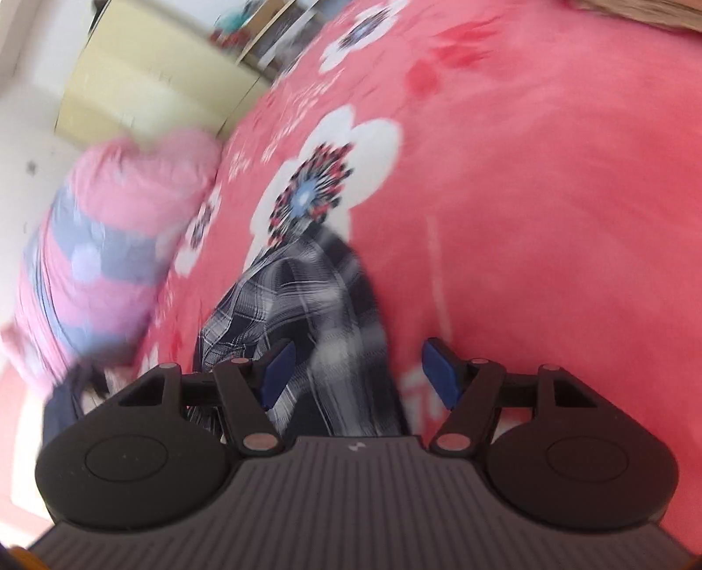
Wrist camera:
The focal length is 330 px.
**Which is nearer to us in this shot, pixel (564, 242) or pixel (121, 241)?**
Pixel (564, 242) is nearer the lens.

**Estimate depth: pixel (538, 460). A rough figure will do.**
Somewhere near 0.05 meters.

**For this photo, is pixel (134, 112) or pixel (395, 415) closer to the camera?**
Pixel (395, 415) sits closer.

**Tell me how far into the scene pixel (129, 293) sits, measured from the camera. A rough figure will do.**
0.73 meters or so.

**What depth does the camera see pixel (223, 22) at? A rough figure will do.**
1.53 meters from the camera.

